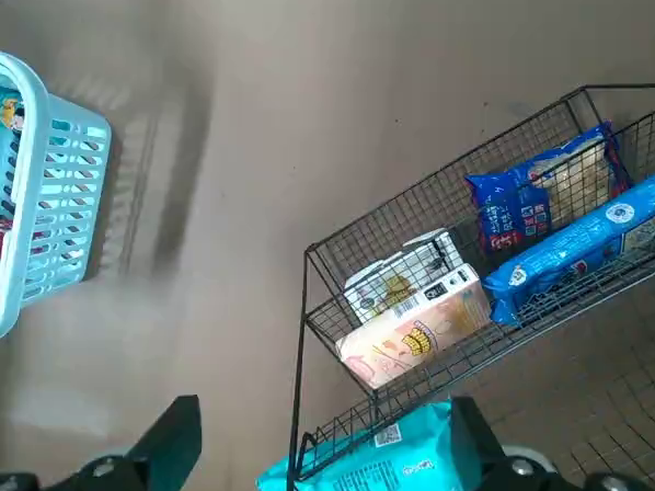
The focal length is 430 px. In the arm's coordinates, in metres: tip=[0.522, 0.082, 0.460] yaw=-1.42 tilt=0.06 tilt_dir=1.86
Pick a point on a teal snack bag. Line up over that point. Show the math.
Teal snack bag: at (402, 469)
Going straight down, the gripper lands at: (365, 250)
Error right in the image: about 0.032 m
Error up in the image: about -0.074 m
Image right, in the arm's axes = (cos(yaw), sin(yaw)) = (cos(-1.42), sin(-1.42)) = (0.150, -0.989)
Image up, in the arm's axes = (-sin(yaw), cos(yaw)) = (0.989, 0.150)
Move = error right * image right + error up * image up = 0.032 * (0.150, -0.989) + (-0.074) * (0.989, 0.150) = (-0.068, -0.043) m
New position = tip + move = (0.522, 0.082) + (-0.068, -0.043) = (0.454, 0.039) m
Length of the move = sqrt((-0.068)^2 + (-0.043)^2) = 0.080 m
Lined up already (within 0.02 m)? 0.080 >= 0.02, so no
